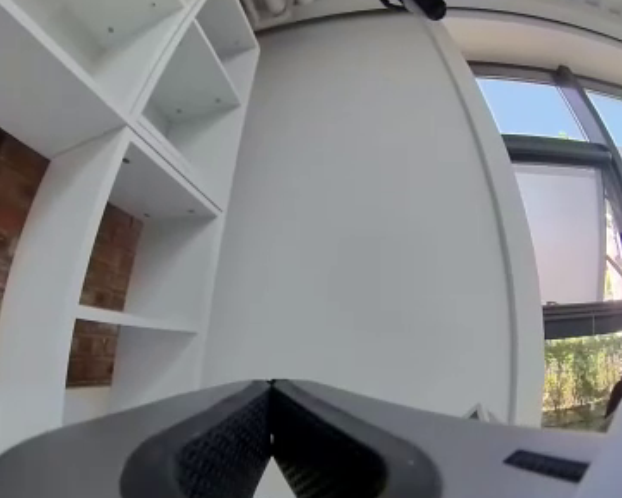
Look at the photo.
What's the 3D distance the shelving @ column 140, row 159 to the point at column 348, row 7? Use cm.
170.8

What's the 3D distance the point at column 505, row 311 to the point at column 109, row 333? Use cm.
114.2

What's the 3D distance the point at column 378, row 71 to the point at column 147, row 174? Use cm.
120.2

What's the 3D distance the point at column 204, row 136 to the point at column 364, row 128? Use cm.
65.3

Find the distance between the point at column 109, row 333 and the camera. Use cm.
55.6

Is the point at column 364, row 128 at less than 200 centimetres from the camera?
yes

